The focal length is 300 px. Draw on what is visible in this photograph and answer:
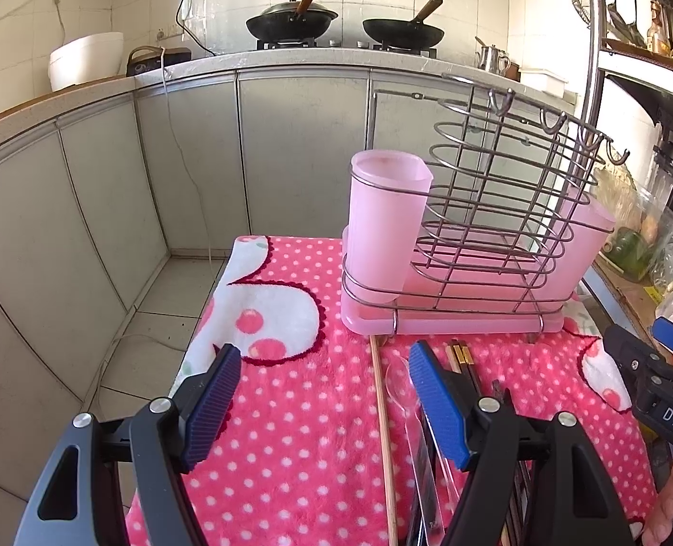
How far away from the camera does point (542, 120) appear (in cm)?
13.3

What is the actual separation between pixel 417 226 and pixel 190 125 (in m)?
0.874

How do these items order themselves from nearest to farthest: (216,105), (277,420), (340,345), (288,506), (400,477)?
(288,506), (400,477), (277,420), (340,345), (216,105)

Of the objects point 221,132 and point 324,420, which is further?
point 221,132

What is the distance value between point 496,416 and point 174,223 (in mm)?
1178

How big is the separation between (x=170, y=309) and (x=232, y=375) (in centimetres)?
98.2

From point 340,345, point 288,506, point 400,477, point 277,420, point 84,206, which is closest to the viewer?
point 288,506

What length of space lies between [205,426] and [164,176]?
105.8cm

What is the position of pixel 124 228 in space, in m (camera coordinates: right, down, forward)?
(-0.683, -0.142, 0.765)

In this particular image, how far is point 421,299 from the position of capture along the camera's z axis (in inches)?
10.89

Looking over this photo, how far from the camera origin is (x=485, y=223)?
1013mm

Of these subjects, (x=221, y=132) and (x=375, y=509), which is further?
(x=221, y=132)

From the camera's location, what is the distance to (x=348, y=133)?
819 mm

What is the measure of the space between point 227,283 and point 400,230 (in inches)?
8.49

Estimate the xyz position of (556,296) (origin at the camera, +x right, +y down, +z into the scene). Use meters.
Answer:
(0.237, 0.026, 0.253)

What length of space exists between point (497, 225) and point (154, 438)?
1191 mm

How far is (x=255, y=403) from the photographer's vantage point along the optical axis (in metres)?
0.226

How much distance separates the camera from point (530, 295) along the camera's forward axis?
0.275 metres

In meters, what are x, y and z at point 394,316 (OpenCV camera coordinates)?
(0.053, 0.040, 0.262)

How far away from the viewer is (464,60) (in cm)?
104.0

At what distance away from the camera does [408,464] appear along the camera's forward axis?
0.190m

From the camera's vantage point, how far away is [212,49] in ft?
3.308
